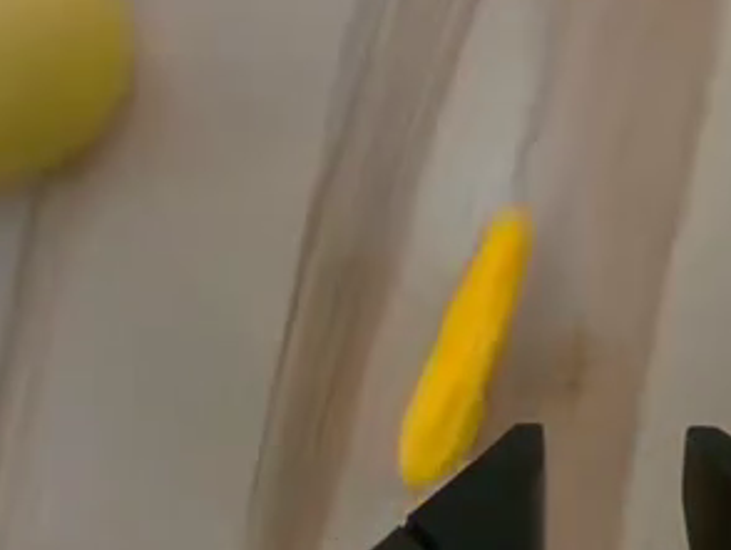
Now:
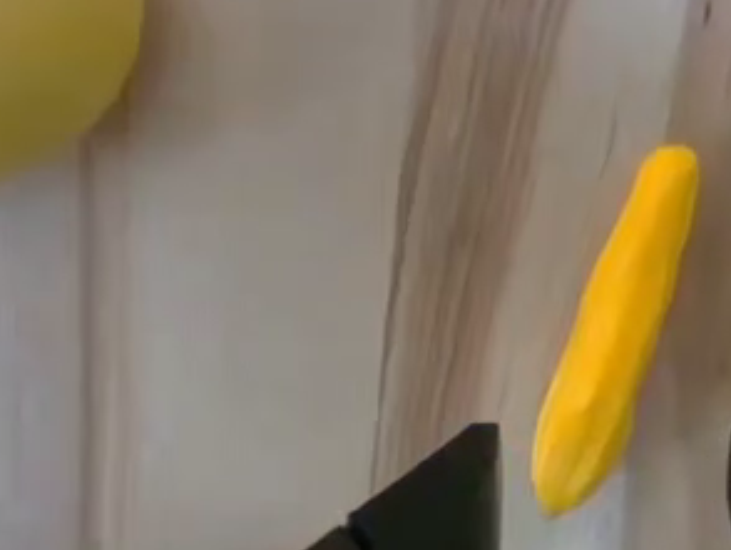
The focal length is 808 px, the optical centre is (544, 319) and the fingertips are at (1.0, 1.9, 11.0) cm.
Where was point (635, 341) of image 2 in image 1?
[485, 350]
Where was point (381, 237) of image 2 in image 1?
[284, 272]
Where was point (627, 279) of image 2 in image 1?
[484, 302]
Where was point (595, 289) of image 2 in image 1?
[456, 313]
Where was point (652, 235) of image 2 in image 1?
[502, 271]
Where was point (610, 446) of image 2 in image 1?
[462, 433]
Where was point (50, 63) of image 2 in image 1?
[51, 103]
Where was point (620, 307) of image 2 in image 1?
[474, 322]
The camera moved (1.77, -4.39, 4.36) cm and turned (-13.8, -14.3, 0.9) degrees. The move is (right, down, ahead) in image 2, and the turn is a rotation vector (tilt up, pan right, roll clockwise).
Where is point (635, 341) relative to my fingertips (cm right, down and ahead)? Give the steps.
Match in image 1: (485, 350)
Lens distortion: small
Corrected for the turn = (485, 350) rotated by (13.8, 14.3, -0.9) degrees = (689, 150)
Shift in y = 150 − 341 = -191 px
Pixels from centre = 150 − 319 = -169 px
Depth = (focal length × move down − pixels from centre × move ahead) / shift = (808 × (-4.39) − (-169) × 4.36) / (-191) = (-3547.12 − (-736.84)) / (-191) = -2810.28 / (-191) = 14.7 cm
Right of the camera = (x − centre x) × depth / focal length = (635 − 544) × 14.7 / 808 = 1.7 cm
Down from the camera = (y − centre y) × depth / focal length = (341 − 319) × 14.7 / 808 = 0.4 cm
Offset = (right, down, depth) − fingertips = (1.7, 0.4, 14.7) − (1.0, 1.9, 11.0) = (0.7, -1.5, 3.7) cm
Is that point where the fingertips would close? no
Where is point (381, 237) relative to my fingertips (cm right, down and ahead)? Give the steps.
Match in image 1: (284, 272)
Lens distortion: small
Corrected for the turn = (284, 272) rotated by (13.8, 14.3, -0.9) degrees = (486, 79)
Shift in y = 79 − 237 = -158 px
Pixels from centre = 79 − 319 = -240 px
Depth = (focal length × move down − pixels from centre × move ahead) / shift = (808 × (-4.39) − (-240) × 4.36) / (-158) = (-3547.12 − (-1046.4)) / (-158) = -2500.72 / (-158) = 15.8 cm
Right of the camera = (x − centre x) × depth / focal length = (381 − 544) × 15.8 / 808 = -3.2 cm
Down from the camera = (y − centre y) × depth / focal length = (237 − 319) × 15.8 / 808 = -1.6 cm
Offset = (right, down, depth) − fingertips = (-3.2, -1.6, 15.8) − (1.0, 1.9, 11.0) = (-4.2, -3.5, 4.8) cm
Is that point where the fingertips would close? no
